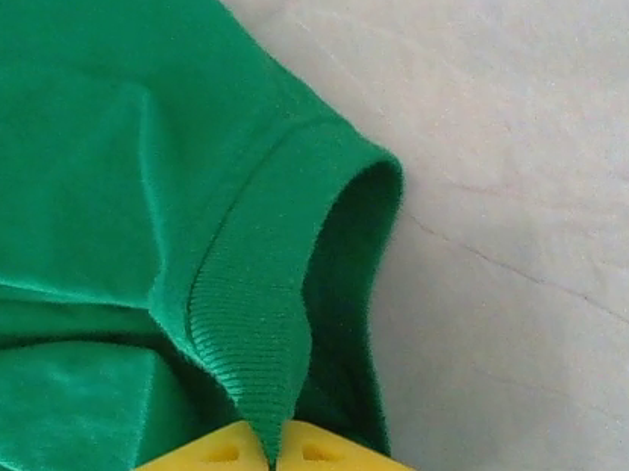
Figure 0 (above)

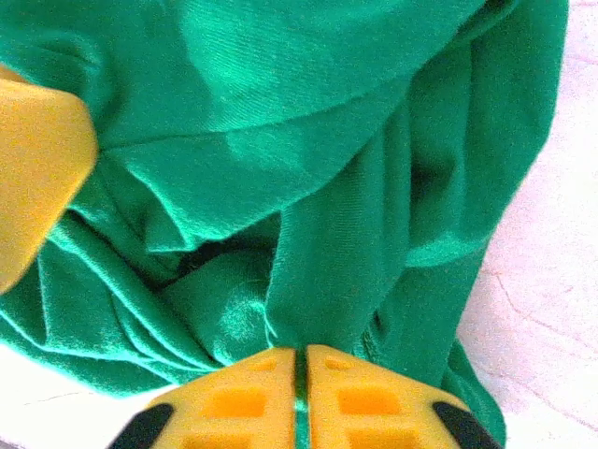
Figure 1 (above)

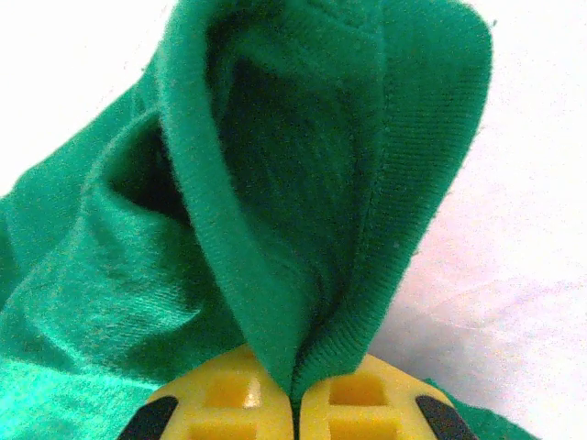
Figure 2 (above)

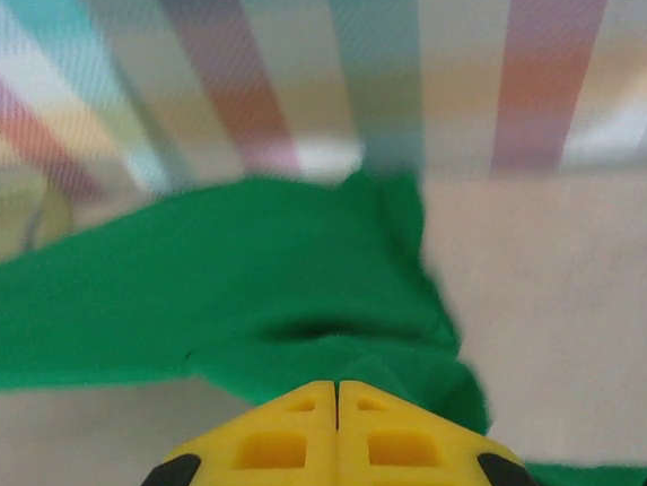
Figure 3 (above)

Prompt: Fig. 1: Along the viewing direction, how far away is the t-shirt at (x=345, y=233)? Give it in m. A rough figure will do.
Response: 0.10 m

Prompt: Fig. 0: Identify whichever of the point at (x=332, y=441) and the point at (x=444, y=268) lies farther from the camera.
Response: The point at (x=444, y=268)

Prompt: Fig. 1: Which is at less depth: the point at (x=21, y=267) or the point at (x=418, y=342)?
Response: The point at (x=21, y=267)

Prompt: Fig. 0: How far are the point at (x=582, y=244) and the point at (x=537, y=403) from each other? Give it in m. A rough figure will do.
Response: 0.05 m

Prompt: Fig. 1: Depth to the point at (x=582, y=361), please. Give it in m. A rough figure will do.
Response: 0.13 m

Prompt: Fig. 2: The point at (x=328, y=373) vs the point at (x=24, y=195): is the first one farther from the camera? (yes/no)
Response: No

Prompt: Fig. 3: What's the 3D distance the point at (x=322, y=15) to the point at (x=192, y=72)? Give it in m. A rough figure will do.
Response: 0.18 m

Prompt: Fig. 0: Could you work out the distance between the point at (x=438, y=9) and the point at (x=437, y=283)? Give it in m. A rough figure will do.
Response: 0.09 m

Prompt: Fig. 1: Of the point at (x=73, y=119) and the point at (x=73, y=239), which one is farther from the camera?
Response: The point at (x=73, y=239)

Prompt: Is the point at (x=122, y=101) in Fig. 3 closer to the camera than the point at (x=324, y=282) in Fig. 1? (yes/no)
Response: No

